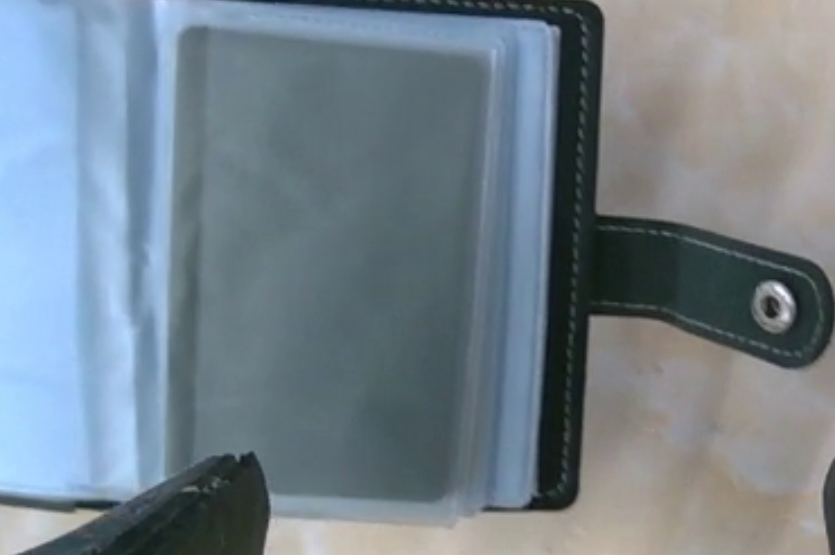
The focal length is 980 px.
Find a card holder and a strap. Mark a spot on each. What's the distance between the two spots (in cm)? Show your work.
Card holder: pixel (235, 181), depth ~ 17.8 cm
Strap: pixel (734, 292), depth ~ 18.5 cm
Gap across the image ~ 9.5 cm
Depth gap = 18.5 - 17.8 = 0.7 cm
Straight-line distance = sqrt(gap across the image**2 + depth gap**2) = sqrt(9.5**2 + 0.7**2) = 9.5 cm
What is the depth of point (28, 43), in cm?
17.0
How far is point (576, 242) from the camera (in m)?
0.188
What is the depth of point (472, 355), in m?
0.187
